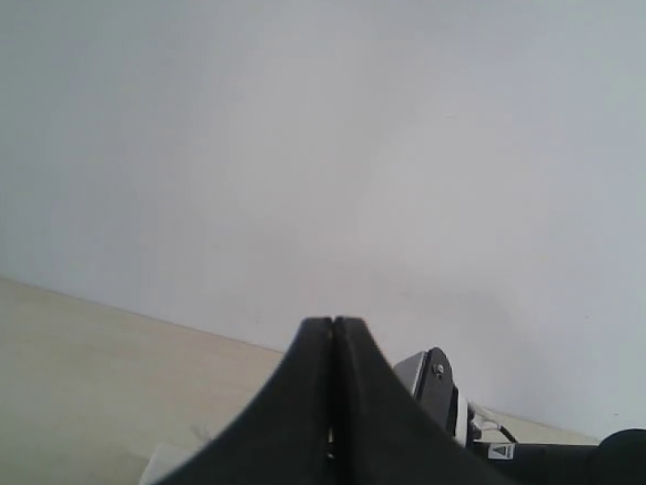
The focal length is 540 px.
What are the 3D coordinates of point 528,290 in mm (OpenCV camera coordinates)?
(265, 61, 706)

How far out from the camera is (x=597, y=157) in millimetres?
642

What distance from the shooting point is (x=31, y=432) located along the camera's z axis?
502 millimetres

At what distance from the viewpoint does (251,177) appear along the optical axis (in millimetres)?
661

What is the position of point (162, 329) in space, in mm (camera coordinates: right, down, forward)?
(-207, 111, 722)

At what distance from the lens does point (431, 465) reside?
0.221 ft

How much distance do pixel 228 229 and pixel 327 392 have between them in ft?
1.99

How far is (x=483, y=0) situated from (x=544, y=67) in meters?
0.10

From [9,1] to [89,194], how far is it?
0.23 m

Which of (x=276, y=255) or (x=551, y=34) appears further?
(x=276, y=255)

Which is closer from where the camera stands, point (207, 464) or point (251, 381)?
point (207, 464)

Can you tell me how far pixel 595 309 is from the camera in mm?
713

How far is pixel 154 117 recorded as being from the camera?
64.0 centimetres

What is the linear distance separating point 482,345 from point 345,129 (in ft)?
1.12

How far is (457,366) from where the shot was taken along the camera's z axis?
74.4cm

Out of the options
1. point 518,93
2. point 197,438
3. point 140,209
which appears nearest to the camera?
point 197,438

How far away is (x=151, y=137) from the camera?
64.8 centimetres

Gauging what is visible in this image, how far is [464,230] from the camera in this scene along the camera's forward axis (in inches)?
26.68

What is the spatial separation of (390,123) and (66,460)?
46.4 centimetres

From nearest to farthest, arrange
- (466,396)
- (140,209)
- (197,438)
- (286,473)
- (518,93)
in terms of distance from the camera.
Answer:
(286,473), (197,438), (518,93), (140,209), (466,396)

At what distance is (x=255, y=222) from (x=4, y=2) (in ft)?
1.21

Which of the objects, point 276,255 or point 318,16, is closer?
point 318,16

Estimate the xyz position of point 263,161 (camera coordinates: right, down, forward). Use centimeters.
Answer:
(-7.2, -9.8, 65.4)
